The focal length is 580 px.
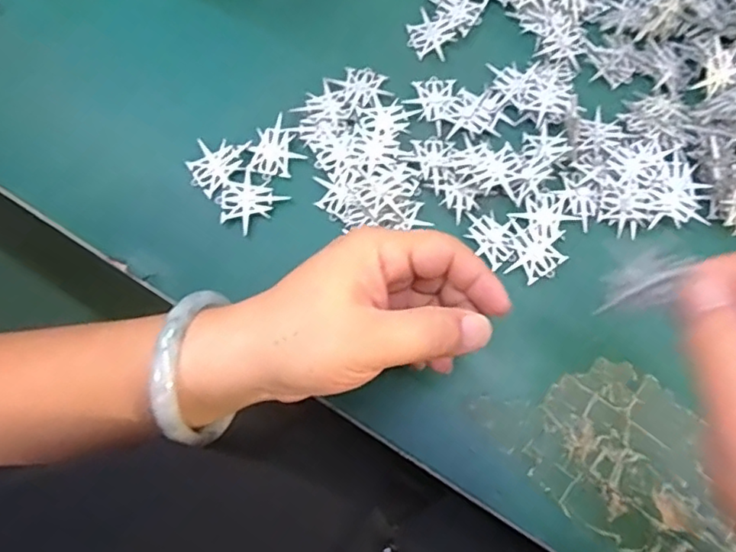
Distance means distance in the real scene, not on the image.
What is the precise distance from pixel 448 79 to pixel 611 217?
13.6cm

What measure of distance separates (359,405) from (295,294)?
4.10 inches

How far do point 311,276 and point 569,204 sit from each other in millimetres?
171

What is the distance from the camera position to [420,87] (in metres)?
0.361

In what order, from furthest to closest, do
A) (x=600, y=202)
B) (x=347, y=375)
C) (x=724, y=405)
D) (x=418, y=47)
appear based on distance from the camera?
1. (x=418, y=47)
2. (x=600, y=202)
3. (x=347, y=375)
4. (x=724, y=405)

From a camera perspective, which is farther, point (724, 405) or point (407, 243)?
point (407, 243)

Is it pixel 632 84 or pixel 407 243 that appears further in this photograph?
pixel 632 84

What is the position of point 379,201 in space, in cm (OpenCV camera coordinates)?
(0.9, -4.4, 33.1)

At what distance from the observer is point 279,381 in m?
0.245

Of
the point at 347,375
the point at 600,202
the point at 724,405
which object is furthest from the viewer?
the point at 600,202

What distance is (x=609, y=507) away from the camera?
0.298 metres

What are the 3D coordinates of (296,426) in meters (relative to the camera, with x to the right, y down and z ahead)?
(-0.039, 0.088, 0.365)

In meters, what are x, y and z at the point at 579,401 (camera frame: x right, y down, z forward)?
(0.118, 0.069, 0.312)

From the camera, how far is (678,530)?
292mm

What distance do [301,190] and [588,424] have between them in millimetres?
212

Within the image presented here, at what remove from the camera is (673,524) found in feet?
0.960

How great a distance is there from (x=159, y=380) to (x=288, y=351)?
0.183ft

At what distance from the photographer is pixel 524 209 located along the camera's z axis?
334 mm

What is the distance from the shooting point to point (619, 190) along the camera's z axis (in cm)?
32.4

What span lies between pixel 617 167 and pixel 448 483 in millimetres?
206

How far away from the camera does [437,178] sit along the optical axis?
342 millimetres

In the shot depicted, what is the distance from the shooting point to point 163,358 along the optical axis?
0.257m

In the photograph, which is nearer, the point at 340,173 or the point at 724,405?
the point at 724,405
